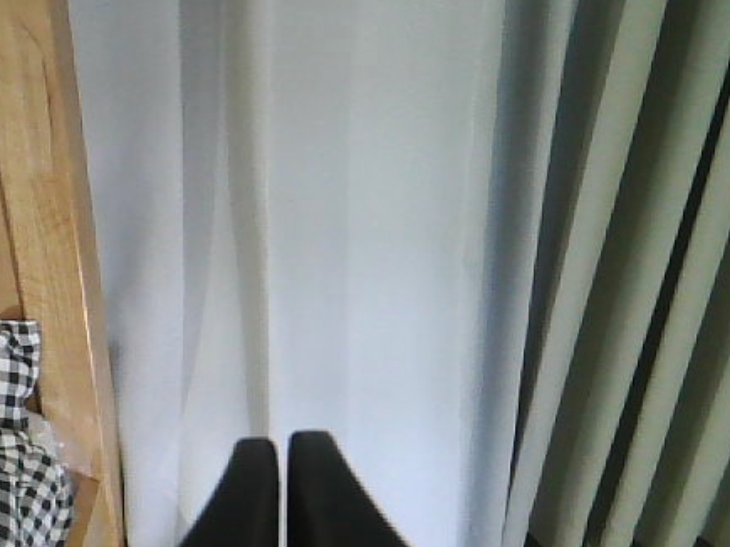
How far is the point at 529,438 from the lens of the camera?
3.710 ft

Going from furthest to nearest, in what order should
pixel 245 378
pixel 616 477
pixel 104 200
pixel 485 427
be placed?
pixel 616 477
pixel 485 427
pixel 245 378
pixel 104 200

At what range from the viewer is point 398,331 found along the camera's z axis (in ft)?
2.997

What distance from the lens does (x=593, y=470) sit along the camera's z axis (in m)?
1.181

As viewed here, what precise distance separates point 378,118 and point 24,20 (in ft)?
1.114

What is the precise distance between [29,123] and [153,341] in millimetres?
299

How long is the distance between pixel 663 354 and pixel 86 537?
71.3cm

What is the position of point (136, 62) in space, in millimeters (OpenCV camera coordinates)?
(-226, -209, 814)

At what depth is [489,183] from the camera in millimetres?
865

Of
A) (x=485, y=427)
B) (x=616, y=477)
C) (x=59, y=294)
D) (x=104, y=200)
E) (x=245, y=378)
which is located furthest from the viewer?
(x=616, y=477)

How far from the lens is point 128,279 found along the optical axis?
2.874 feet

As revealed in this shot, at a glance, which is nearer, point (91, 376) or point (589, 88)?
point (91, 376)

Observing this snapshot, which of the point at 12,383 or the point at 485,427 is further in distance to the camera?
the point at 485,427

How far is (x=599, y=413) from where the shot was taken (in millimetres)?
1137

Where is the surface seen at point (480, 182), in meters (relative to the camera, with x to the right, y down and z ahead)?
(0.115, -0.092, 0.856)

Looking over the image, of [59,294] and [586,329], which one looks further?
[586,329]

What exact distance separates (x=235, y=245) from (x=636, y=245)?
19.13 inches

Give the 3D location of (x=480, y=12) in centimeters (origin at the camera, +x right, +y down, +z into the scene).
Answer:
(10.5, -24.1, 79.3)

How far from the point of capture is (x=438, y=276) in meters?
0.892

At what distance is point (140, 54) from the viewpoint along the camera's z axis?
81.2 cm

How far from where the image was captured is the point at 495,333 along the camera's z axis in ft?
3.429

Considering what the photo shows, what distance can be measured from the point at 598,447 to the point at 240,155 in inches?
25.95

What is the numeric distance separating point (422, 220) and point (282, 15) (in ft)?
0.828
